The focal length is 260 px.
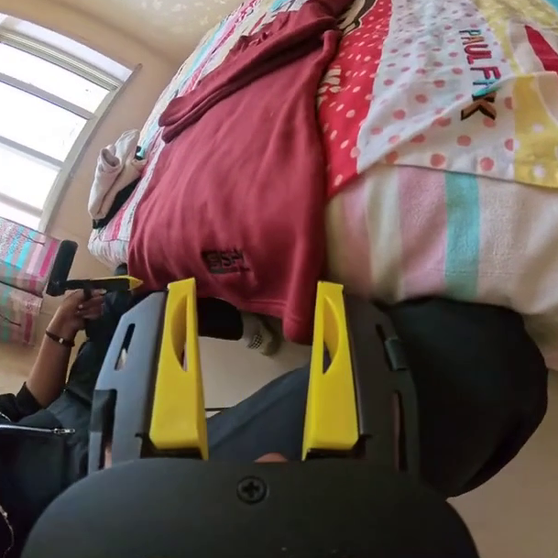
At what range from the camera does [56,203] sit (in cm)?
123.5

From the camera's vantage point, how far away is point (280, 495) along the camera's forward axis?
42mm

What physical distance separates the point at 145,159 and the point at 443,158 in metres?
0.925

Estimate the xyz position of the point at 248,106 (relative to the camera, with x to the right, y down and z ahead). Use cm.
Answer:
(-3.8, -25.3, 32.9)

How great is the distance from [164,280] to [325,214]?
34.9 centimetres

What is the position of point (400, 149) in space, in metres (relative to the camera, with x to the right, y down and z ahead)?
(0.080, -0.083, 0.146)

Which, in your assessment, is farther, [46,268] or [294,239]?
[46,268]

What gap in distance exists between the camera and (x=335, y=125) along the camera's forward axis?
19.7cm

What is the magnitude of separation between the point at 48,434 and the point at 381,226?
1.690ft

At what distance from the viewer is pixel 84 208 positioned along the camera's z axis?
53.65 inches

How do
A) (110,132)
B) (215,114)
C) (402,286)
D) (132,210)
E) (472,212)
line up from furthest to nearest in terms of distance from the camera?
(110,132) → (132,210) → (215,114) → (402,286) → (472,212)

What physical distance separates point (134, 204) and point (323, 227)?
0.583 metres

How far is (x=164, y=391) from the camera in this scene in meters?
0.065

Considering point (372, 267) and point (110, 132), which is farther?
point (110, 132)

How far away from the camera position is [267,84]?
1.085ft

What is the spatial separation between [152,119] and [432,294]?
57.90 inches

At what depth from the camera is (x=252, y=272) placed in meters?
0.253

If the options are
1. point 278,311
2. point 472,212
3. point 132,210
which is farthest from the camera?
point 132,210

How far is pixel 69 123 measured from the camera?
52.13 inches

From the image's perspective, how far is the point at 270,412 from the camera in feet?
0.512

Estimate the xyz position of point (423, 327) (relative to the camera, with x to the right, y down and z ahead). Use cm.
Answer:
(9.2, 2.9, 14.8)

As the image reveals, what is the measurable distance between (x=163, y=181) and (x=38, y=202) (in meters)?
1.719

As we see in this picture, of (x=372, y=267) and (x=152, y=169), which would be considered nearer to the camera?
(x=372, y=267)
